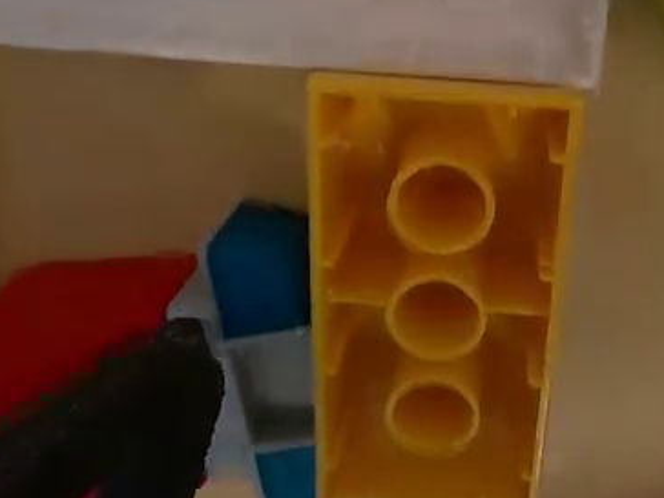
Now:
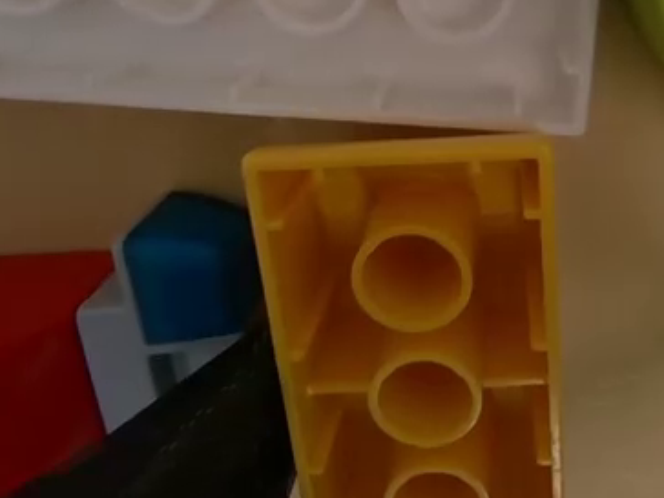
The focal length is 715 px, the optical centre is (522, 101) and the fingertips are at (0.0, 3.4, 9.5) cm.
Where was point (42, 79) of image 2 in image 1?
[117, 37]
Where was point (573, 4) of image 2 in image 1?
out of view
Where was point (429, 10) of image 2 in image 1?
out of view
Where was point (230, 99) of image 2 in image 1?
[282, 54]
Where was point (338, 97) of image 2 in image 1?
[378, 54]
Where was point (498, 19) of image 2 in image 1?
out of view
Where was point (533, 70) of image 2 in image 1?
[553, 29]
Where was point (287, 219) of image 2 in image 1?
[338, 139]
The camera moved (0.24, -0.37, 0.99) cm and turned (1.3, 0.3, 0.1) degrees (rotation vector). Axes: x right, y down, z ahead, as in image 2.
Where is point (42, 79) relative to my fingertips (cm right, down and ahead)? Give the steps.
Same point in image 1: (117, 37)
Lens distortion: small
With the camera's turn undone = (117, 37) rotated by (-1.3, -0.3, -0.1) degrees = (113, 54)
Shift in x = 113 - 42 = 71 px
Pixels from centre = 113 - 522 = -409 px
Depth = (focal length × move right - pixels from centre × move ahead) / shift = (715 × 0.24 - (-409) × 0.99) / 71 = (171.6 - (-404.91)) / 71 = 576.51 / 71 = 8.1 cm
Right of the camera = (x - centre x) × depth / focal length = (42 - 522) × 8.1 / 715 = -5.4 cm
Down from the camera = (y - centre y) × depth / focal length = (79 - 101) × 8.1 / 715 = -0.2 cm
Offset = (right, down, depth) - fingertips = (-5.4, -0.2, 8.1) - (0.0, 3.4, 9.5) = (-5.4, -3.6, -1.4) cm
Between the fingers? no
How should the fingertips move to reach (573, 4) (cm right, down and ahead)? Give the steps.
Same point in image 1: out of view, so can't triangulate
Depth by eye ≈ 8.1 cm
Right of the camera = (x - centre x) × depth / focal length = (573 - 522) × 8.1 / 715 = 0.6 cm
Down from the camera = (y - centre y) × depth / focal length = (4 - 101) × 8.1 / 715 = -1.1 cm
Offset = (right, down, depth) - fingertips = (0.6, -1.1, 8.1) - (0.0, 3.4, 9.5) = (0.6, -4.5, -1.4) cm
Between the fingers? no
